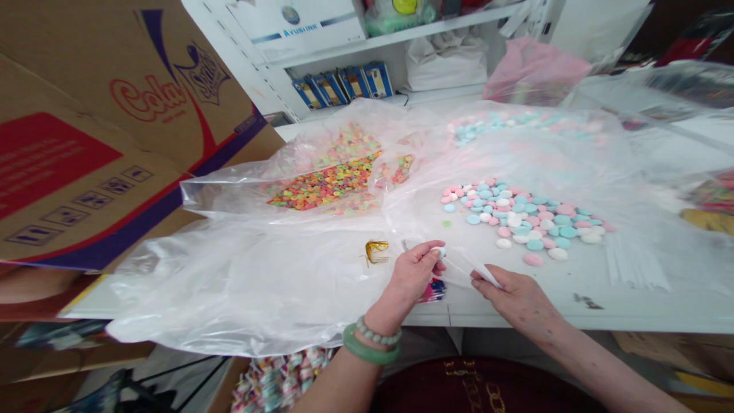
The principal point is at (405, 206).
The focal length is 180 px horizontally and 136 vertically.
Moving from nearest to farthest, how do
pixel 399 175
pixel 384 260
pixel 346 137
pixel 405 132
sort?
1. pixel 384 260
2. pixel 405 132
3. pixel 399 175
4. pixel 346 137

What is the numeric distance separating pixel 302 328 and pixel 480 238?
37.2cm

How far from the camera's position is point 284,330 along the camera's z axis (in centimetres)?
29.9

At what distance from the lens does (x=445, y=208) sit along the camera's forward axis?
43.7 cm

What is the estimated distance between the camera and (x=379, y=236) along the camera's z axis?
409 mm

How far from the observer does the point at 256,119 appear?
0.633 m

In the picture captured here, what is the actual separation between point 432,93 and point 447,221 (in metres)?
1.009

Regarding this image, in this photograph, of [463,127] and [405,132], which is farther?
[463,127]

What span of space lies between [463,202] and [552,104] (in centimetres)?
65.4

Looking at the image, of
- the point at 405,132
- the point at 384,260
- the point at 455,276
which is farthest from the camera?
the point at 405,132

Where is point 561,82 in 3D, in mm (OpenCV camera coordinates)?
(495, -523, 584)

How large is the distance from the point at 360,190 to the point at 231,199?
320 mm

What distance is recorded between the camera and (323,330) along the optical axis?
0.963ft

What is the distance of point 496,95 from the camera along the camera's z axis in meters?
0.680

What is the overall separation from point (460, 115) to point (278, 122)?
1.292 metres

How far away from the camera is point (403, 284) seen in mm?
233

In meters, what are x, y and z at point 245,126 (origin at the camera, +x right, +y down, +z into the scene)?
(-0.512, -0.343, 0.589)

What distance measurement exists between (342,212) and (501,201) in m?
0.369

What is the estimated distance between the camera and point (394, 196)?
15.07 inches

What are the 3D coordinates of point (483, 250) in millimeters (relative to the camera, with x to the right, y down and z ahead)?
(148, 112, 351)

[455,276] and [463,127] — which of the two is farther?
[463,127]

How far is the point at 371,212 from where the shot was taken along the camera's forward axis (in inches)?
17.74

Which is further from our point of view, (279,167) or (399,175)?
(399,175)
